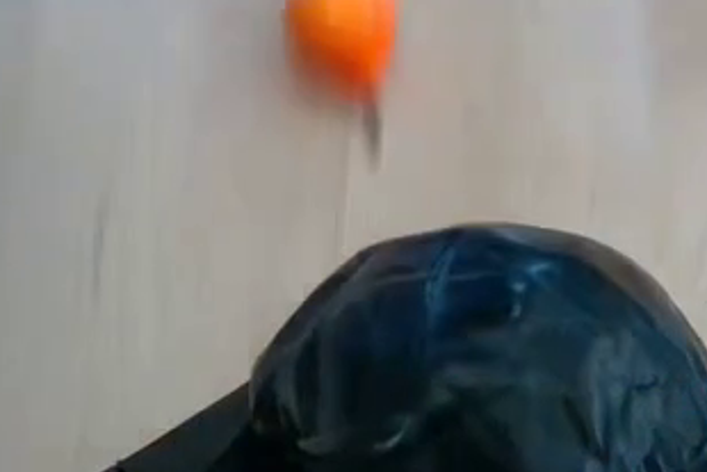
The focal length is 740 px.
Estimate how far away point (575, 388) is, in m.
0.072
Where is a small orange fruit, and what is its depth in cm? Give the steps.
Pixel: (340, 14)
Edge pixels: (288, 27), (395, 27)
Size in pixels = 395 - 288 = 107 px
Real size ~ 3.0 cm
Depth = focal length * real size / size in pixels = 740 * 3.0 / 107 = 20.7 cm
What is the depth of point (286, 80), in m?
0.219
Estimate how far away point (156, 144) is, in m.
0.208
